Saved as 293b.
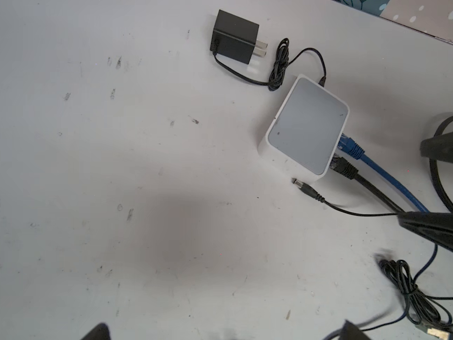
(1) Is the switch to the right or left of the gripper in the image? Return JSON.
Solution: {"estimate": "right"}
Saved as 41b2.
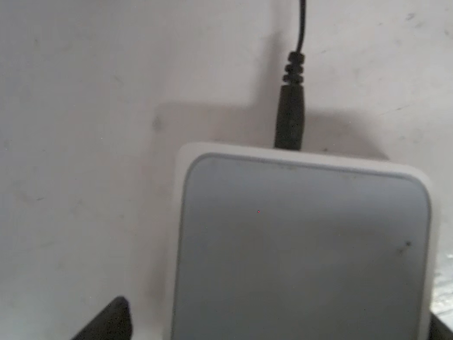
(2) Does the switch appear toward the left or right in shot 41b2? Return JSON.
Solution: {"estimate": "right"}
